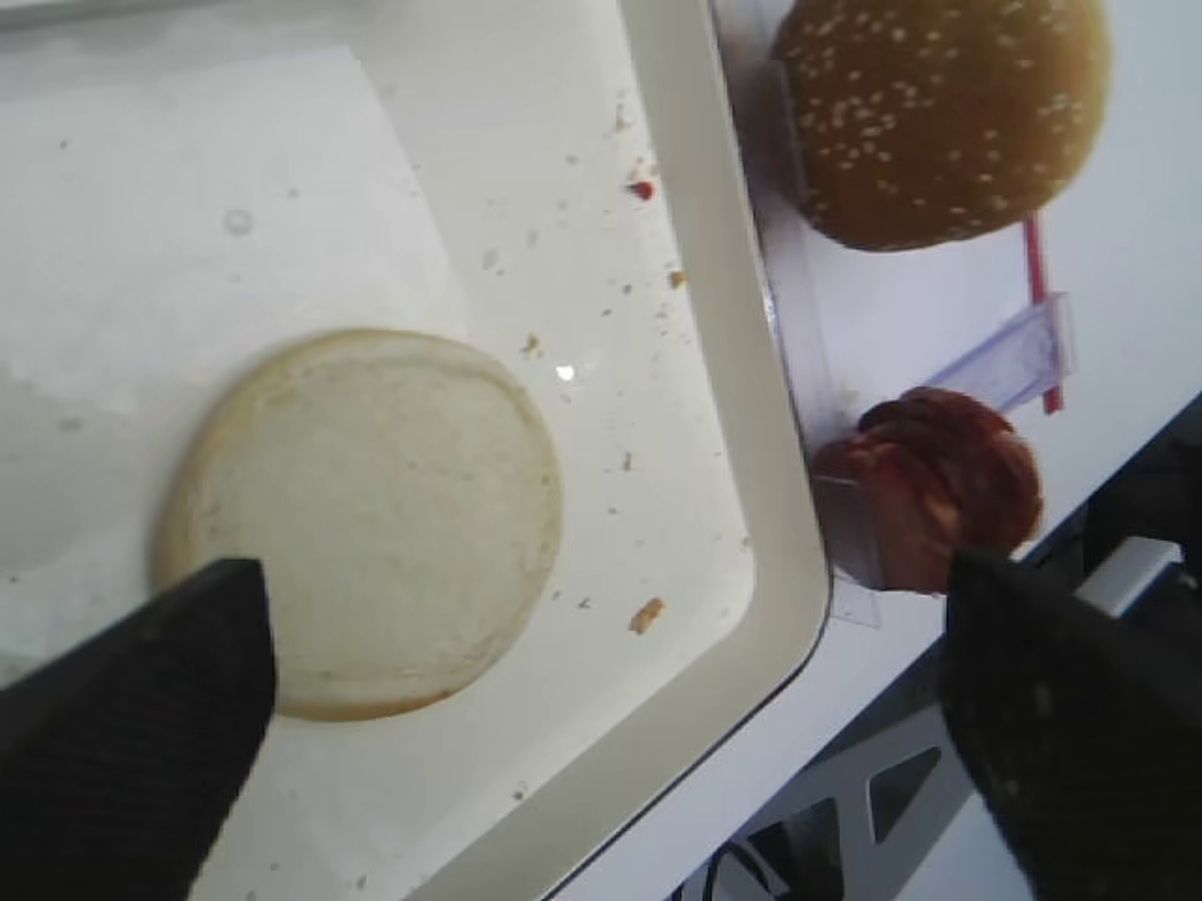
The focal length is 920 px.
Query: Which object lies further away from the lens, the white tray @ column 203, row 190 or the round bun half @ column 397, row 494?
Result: The round bun half
